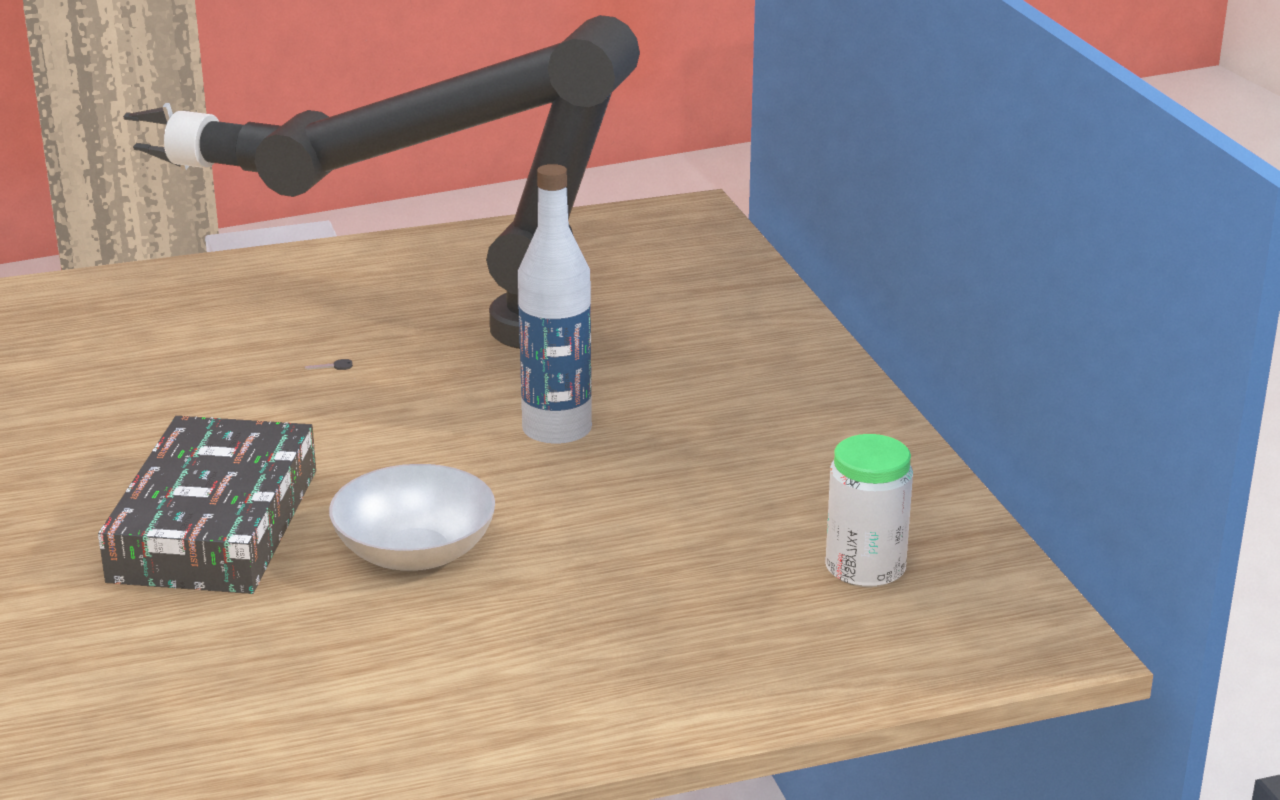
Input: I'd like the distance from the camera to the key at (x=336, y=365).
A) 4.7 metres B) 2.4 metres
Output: B
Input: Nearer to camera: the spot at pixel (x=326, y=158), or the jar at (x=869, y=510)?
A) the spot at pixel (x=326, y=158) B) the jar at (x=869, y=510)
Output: B
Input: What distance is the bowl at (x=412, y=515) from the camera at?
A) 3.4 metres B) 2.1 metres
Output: B
